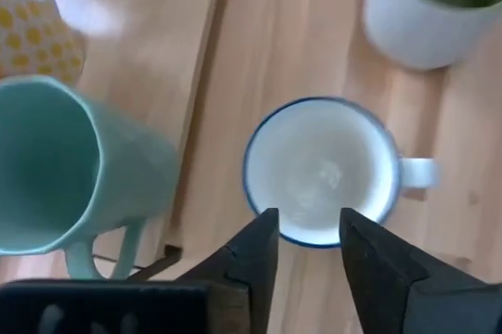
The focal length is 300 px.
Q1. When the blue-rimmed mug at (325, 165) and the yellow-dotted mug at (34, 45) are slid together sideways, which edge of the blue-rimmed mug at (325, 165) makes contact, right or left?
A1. left

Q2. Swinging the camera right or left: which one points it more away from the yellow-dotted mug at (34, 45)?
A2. right

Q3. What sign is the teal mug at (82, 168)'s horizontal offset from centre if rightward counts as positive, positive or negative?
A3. negative

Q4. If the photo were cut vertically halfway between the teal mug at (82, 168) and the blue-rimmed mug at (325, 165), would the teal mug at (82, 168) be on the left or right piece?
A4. left

